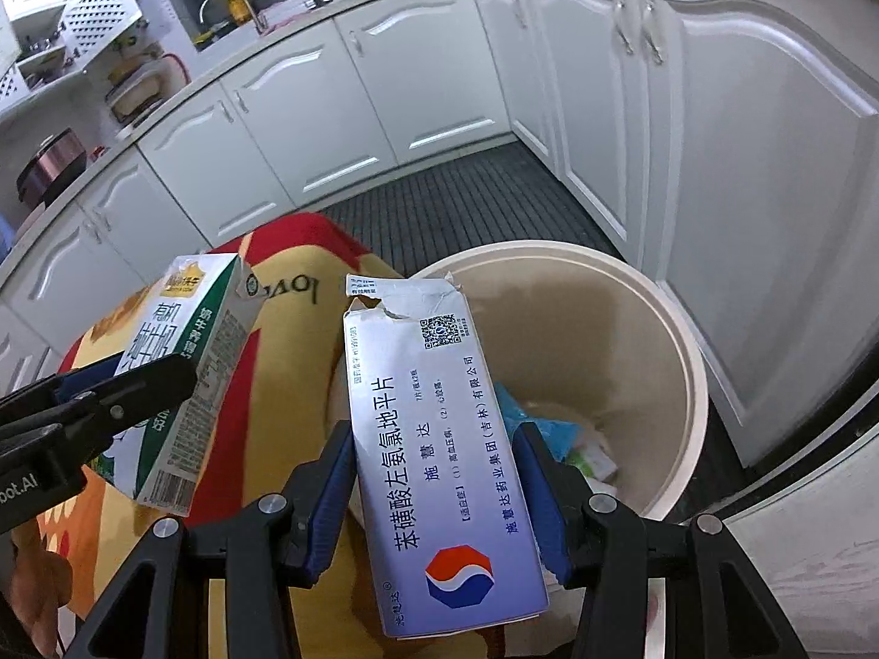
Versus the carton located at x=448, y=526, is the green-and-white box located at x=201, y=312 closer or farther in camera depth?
farther
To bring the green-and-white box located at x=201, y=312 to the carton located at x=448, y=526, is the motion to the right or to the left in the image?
right
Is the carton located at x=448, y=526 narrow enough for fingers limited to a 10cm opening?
yes
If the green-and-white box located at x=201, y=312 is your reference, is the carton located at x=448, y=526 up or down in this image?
down
